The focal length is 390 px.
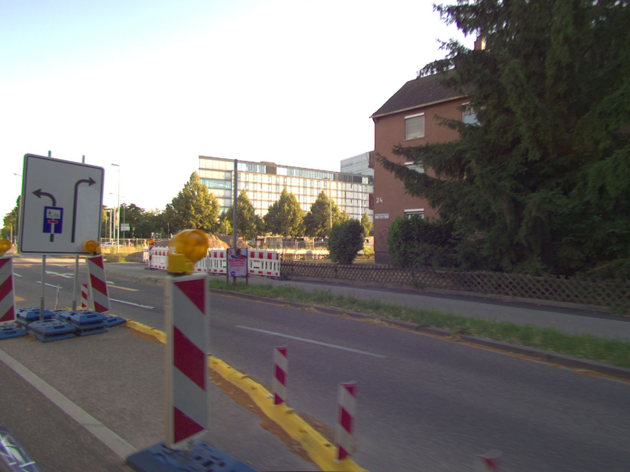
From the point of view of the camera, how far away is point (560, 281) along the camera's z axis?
875 centimetres

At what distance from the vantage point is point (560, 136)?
11120 millimetres

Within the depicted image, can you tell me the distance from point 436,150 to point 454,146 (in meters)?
1.18

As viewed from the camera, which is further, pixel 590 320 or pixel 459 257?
pixel 459 257

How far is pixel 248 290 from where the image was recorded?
1188 centimetres

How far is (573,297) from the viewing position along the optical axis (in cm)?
932

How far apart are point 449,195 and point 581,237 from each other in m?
4.14

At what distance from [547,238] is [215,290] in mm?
9472

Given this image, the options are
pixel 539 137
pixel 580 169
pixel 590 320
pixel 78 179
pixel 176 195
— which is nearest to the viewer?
pixel 78 179

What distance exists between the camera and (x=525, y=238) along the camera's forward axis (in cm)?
987

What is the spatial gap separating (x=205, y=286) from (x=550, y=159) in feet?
36.0

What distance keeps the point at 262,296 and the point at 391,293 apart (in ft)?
12.1

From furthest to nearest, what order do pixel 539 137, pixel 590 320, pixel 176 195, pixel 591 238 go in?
pixel 176 195, pixel 539 137, pixel 591 238, pixel 590 320

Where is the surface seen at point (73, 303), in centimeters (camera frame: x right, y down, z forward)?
(-605, 166, 973)

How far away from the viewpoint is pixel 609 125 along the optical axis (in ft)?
31.5

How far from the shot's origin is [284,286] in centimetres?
1330

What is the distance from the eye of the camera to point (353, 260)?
885 inches

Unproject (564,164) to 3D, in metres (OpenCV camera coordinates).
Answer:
(6.99, -1.96, 11.17)

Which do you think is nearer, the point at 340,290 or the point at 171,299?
the point at 171,299

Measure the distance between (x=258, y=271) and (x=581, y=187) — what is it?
36.2ft

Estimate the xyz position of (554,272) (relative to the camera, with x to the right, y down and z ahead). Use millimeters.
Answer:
(5598, 837, 9343)

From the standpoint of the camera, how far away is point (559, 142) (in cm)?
1153

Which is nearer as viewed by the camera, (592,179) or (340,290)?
(592,179)
